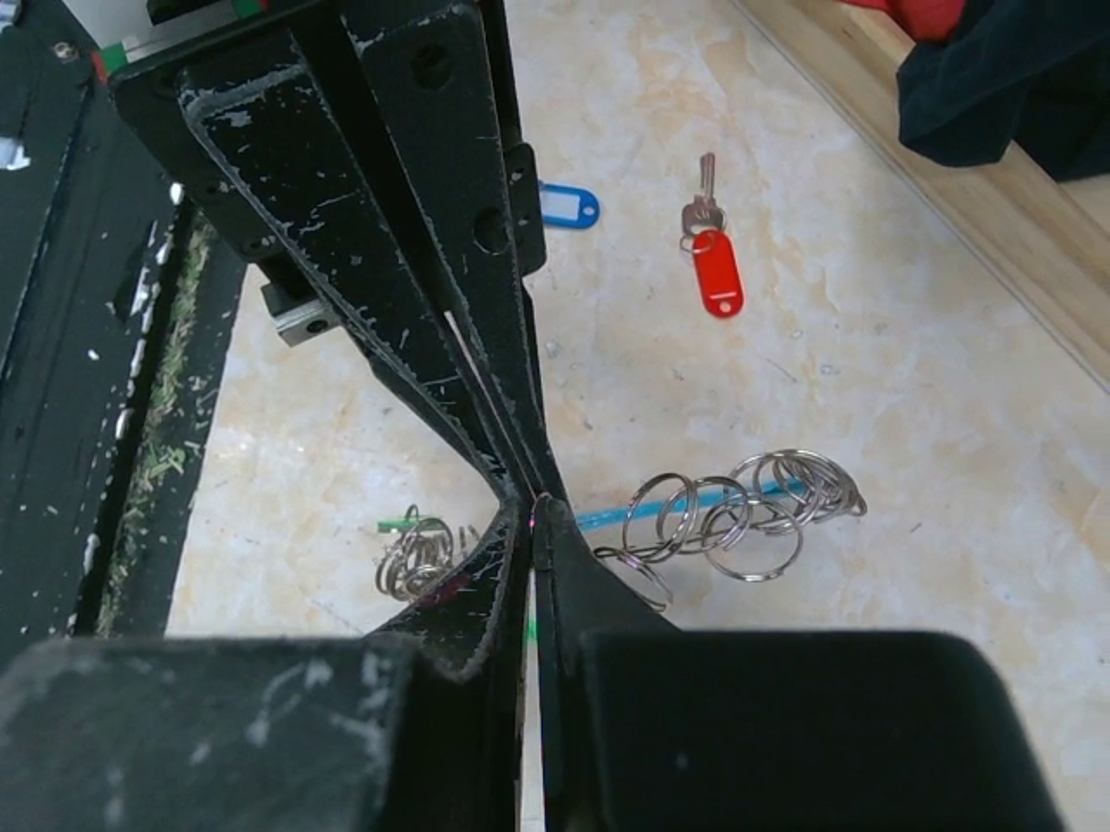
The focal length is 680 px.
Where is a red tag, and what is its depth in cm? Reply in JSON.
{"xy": [718, 273], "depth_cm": 36.1}
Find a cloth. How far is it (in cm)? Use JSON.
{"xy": [1018, 73], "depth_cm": 23.6}
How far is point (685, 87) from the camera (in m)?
0.383
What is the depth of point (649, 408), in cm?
34.8
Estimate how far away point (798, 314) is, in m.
0.361
